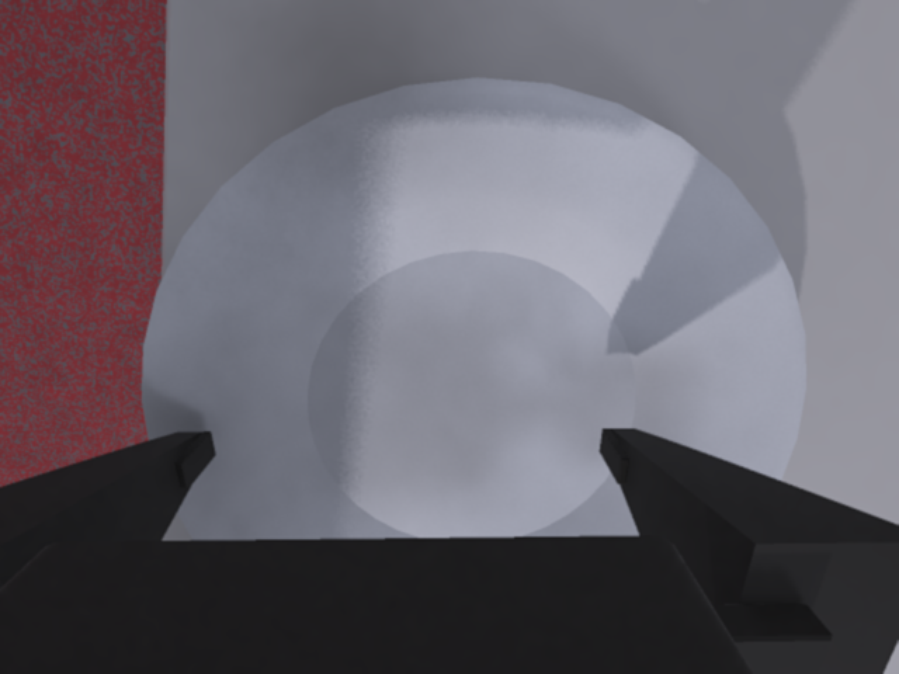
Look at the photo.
How close are the fingertips to the plate at pixel column 467, row 320, distance-wise? I need it in millimetres.
=> 38 mm.
Relative to the claw's center line in the wrist camera, how far up or down is the surface at column 850, row 473? I need it in millimetres.
=> 26 mm down.
Tell me which way, left or right, the TCP should go for the surface at column 453, row 388.
=> Right.
how far till the fingertips are even with the surface at column 453, row 388
I need it in millimetres.
=> 15 mm.
how far left-right is the surface at column 398, row 313 relative to the hand
I need it in millimetres.
=> 3 mm left.
